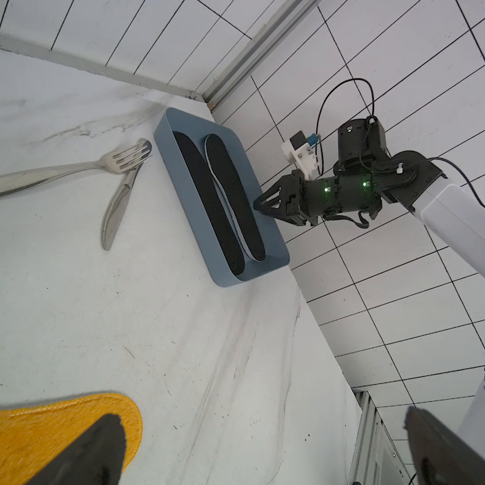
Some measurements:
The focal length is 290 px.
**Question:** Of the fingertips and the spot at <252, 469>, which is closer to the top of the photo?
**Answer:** The fingertips are closer to the top edge than the spot at <252, 469>.

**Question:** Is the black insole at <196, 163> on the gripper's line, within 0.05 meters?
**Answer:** no

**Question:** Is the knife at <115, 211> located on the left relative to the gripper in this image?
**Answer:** yes

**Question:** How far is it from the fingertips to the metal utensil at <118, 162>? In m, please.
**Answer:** My estimate: 0.358 meters.

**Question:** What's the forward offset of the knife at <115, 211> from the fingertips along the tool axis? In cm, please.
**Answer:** Looks like 26.1 centimeters.

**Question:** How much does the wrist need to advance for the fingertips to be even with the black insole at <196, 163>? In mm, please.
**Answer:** Approximately 403 millimeters.

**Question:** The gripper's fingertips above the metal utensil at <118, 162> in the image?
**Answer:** No.

